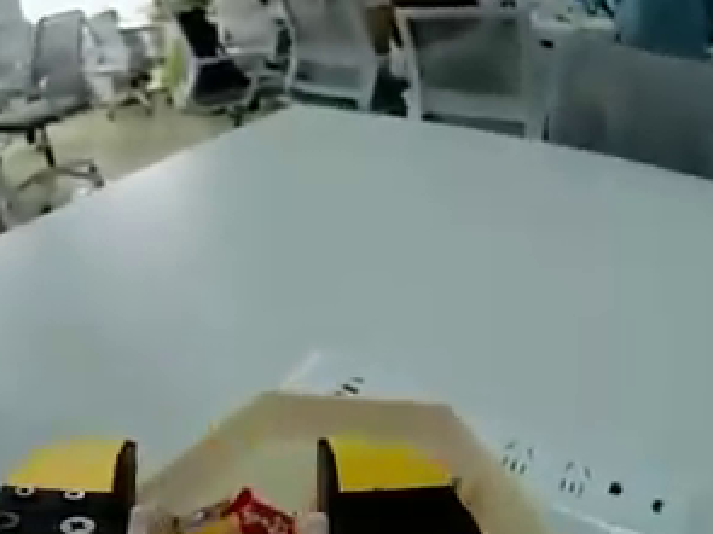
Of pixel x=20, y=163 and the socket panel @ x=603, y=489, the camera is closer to the socket panel @ x=603, y=489.
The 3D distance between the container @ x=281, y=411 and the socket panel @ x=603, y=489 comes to 0.21 m.
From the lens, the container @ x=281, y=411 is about 0.30 m away.
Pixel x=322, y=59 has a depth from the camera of 1.90 m.
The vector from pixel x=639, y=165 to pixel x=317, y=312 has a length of 0.58 m.
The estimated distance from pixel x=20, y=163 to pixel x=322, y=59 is 2.22 m.
